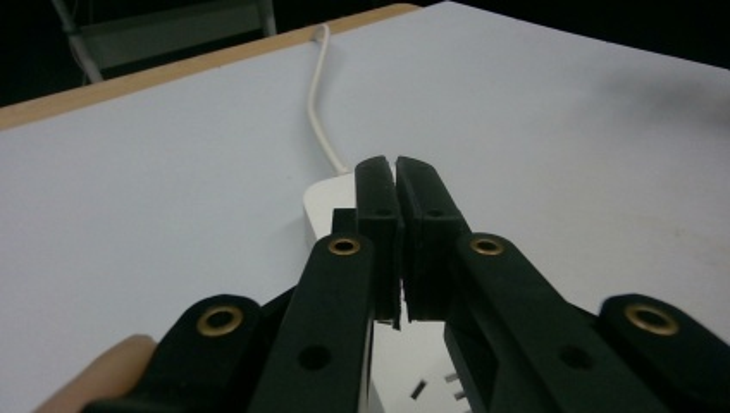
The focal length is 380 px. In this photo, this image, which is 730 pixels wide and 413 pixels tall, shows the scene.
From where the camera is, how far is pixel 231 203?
0.25m

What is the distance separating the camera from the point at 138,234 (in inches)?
8.93

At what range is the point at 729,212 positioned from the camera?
240 millimetres

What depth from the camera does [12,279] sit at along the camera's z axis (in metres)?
0.20

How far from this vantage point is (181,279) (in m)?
0.20

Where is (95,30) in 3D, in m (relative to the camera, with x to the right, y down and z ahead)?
(-1.062, -0.697, 1.459)

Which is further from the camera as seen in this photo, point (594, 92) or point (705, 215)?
point (594, 92)

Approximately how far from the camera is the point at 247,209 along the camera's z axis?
0.800 ft

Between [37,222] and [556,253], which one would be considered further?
[37,222]

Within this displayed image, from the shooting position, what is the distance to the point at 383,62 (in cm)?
42.7

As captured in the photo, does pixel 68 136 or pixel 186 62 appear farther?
pixel 186 62

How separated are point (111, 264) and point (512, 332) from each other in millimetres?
227

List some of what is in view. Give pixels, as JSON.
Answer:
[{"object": "strip", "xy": [333, 202]}]

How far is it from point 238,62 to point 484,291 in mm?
436

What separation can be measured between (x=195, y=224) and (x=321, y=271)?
191 millimetres

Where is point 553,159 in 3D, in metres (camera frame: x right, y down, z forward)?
(0.144, -0.037, 0.285)

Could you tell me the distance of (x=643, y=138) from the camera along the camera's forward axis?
30.7 cm

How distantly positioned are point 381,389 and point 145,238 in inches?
6.80
